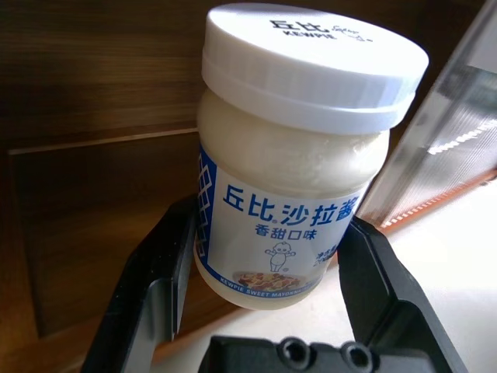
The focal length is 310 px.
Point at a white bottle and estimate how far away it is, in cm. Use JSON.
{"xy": [309, 89], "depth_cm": 5.6}
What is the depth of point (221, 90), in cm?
6.5
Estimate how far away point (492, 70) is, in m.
0.15
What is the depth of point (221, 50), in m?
0.06
